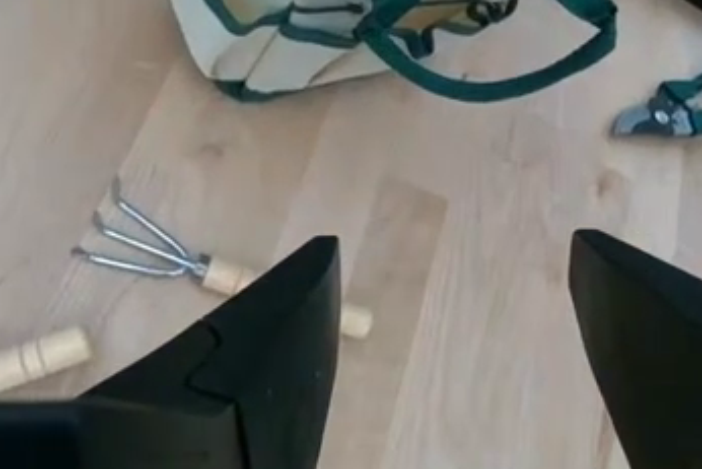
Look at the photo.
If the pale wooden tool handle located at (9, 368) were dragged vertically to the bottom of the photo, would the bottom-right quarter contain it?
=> no
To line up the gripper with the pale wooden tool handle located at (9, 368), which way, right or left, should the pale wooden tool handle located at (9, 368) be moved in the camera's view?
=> right
